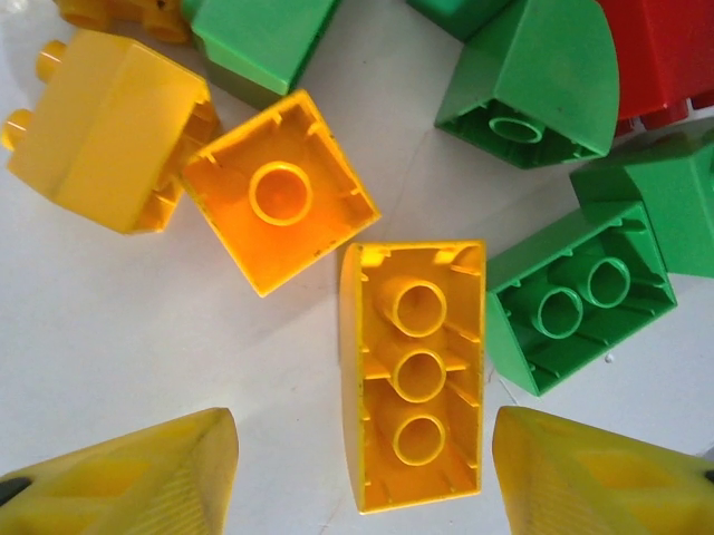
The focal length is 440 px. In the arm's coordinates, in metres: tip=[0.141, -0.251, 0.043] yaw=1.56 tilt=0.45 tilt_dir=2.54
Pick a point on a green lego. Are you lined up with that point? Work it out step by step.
Green lego: pixel (581, 284)
Spot straight below the gripper: (353, 411)
Error right in the image ≈ 0.061 m
Error up in the image ≈ 0.028 m
Image right, in the arm's axes = (cos(yaw), sin(yaw)) = (cos(1.56), sin(1.56)) = (0.011, 1.000)
Image up, in the arm's axes = (-sin(yaw), cos(yaw)) = (-1.000, 0.011)
Move = error right × image right + error up × image up = 0.061 × (0.011, 1.000) + 0.028 × (-1.000, 0.011) = (-0.027, 0.061) m
Target = tip + move = (0.141, -0.251) + (-0.027, 0.061) = (0.114, -0.190) m
Distance to move = √((-0.027)² + 0.061²) = 0.067 m
Lined up (within 0.02 m)? 0.067 ≥ 0.02, so no
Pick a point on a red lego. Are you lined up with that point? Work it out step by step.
Red lego: pixel (663, 36)
Spot straight below the gripper: (353, 411)
Error right in the image ≈ 0.069 m
Error up in the image ≈ 0.086 m
Image right, in the arm's axes = (cos(yaw), sin(yaw)) = (cos(1.56), sin(1.56)) = (0.011, 1.000)
Image up, in the arm's axes = (-sin(yaw), cos(yaw)) = (-1.000, 0.011)
Move = error right × image right + error up × image up = 0.069 × (0.011, 1.000) + 0.086 × (-1.000, 0.011) = (-0.085, 0.070) m
Target = tip + move = (0.141, -0.251) + (-0.085, 0.070) = (0.056, -0.181) m
Distance to move = √((-0.085)² + 0.070²) = 0.110 m
Lined up (within 0.02 m)? 0.110 ≥ 0.02, so no
